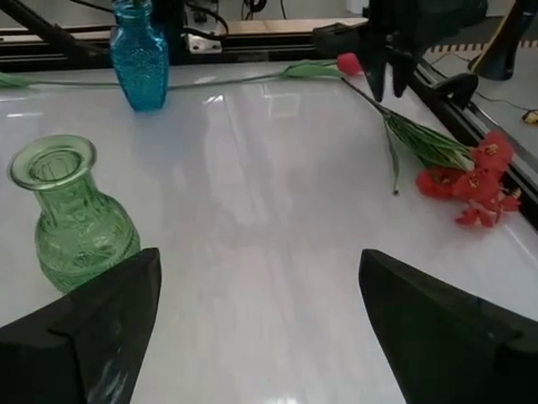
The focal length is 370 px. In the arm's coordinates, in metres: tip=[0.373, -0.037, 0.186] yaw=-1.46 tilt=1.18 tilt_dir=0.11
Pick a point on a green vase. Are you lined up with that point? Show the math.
Green vase: pixel (86, 240)
Going straight down, the gripper lands: below the picture
Error right in the picture ≈ -0.105 m
Error up in the picture ≈ 0.094 m
Picture right, in the arm's axes = (cos(yaw), sin(yaw)) = (cos(-1.46), sin(-1.46)) = (0.111, -0.994)
Picture up, in the arm's axes = (-sin(yaw), cos(yaw)) = (0.994, 0.111)
Move = error right · picture right + error up · picture up = -0.105 · (0.111, -0.994) + 0.094 · (0.994, 0.111) = (0.082, 0.115) m
New position = tip + move = (0.373, -0.037) + (0.082, 0.115) = (0.455, 0.078) m
Length of the move = √(0.082² + 0.115²) = 0.141 m
Lined up (within 0.02 m)? 0.141 ≥ 0.02, so no
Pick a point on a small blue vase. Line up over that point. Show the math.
Small blue vase: pixel (139, 48)
Going straight down, the gripper lands: below the picture
Error right in the picture ≈ -0.116 m
Error up in the picture ≈ 0.375 m
Picture right, in the arm's axes = (cos(yaw), sin(yaw)) = (cos(-1.46), sin(-1.46)) = (0.111, -0.994)
Picture up, in the arm's axes = (-sin(yaw), cos(yaw)) = (0.994, 0.111)
Move = error right · picture right + error up · picture up = -0.116 · (0.111, -0.994) + 0.375 · (0.994, 0.111) = (0.360, 0.157) m
New position = tip + move = (0.373, -0.037) + (0.360, 0.157) = (0.733, 0.120) m
Length of the move = √(0.360² + 0.157²) = 0.393 m
Lined up before the move (within 0.02 m)? 0.393 ≥ 0.02, so no
